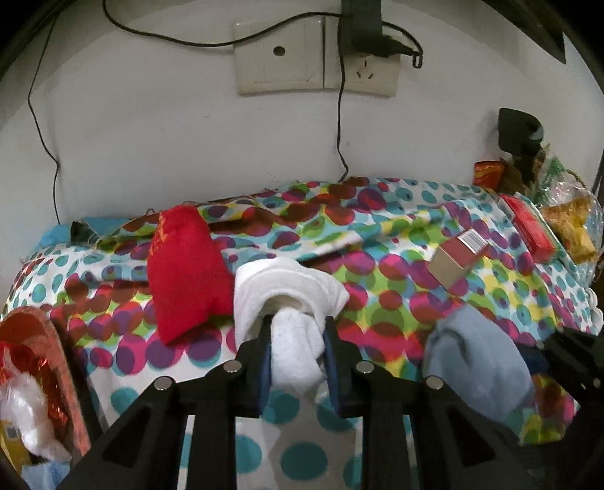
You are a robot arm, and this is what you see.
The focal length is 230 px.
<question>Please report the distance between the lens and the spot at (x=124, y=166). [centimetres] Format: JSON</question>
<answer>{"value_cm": 19}</answer>
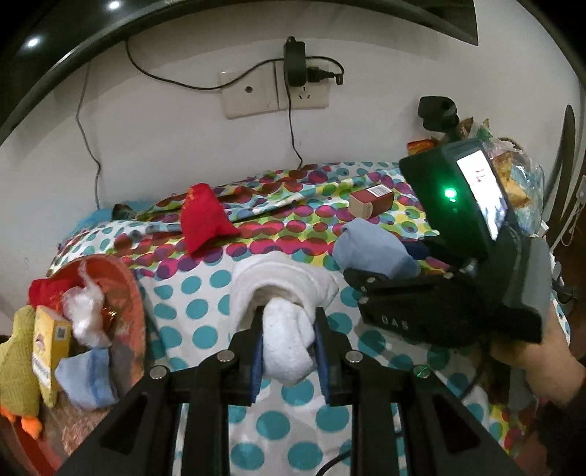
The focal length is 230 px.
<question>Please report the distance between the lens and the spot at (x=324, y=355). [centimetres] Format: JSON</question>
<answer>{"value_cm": 8}</answer>
